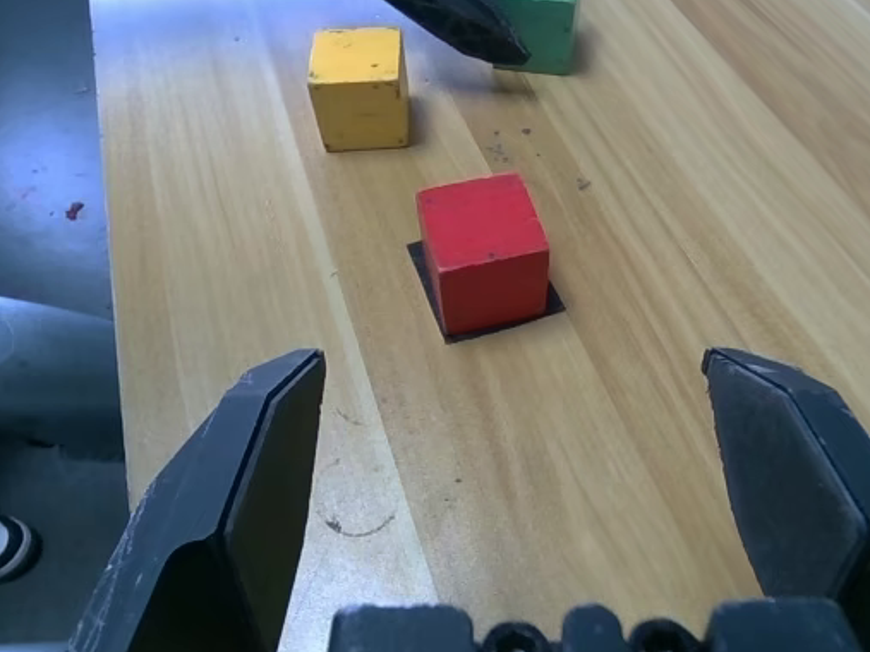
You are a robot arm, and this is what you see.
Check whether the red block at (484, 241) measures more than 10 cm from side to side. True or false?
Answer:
false
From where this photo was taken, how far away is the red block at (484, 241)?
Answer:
23.6 cm
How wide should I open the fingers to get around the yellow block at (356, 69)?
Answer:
4.3 cm
